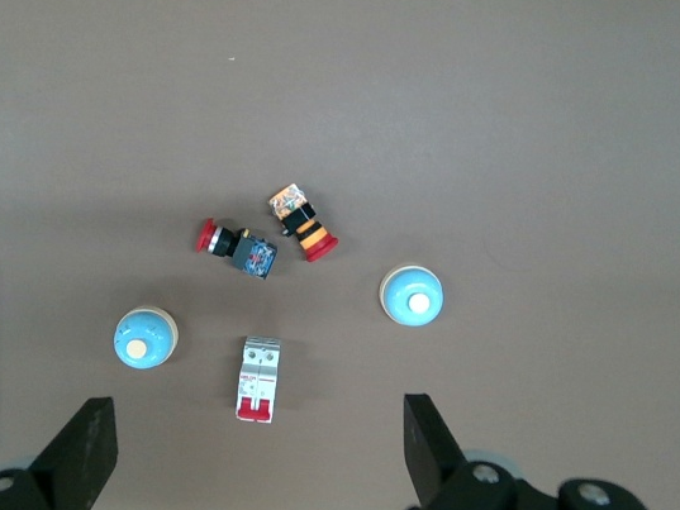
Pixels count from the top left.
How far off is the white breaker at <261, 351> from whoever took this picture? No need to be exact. 49 cm
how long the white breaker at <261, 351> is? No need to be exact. 8 cm
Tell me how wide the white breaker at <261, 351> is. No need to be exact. 4 cm
